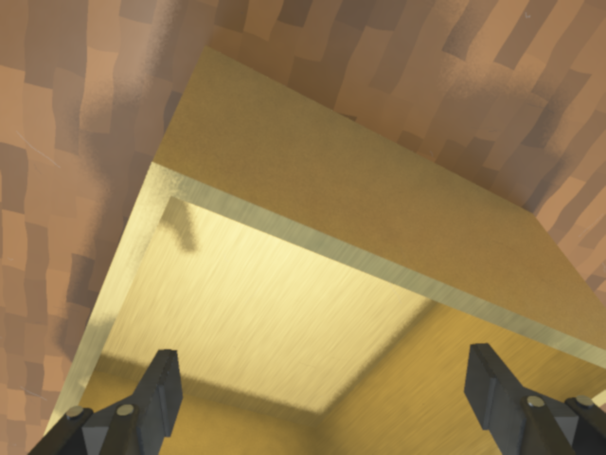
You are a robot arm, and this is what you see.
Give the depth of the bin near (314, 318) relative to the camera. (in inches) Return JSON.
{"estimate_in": 9.9}
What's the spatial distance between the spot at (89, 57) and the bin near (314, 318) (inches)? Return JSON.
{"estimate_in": 6.4}
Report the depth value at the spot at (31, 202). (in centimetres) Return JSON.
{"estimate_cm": 20.5}
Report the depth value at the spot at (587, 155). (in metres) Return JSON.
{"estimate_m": 0.203}
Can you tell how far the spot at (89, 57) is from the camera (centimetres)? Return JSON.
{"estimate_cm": 16.9}
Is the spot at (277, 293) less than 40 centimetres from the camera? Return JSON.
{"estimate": true}
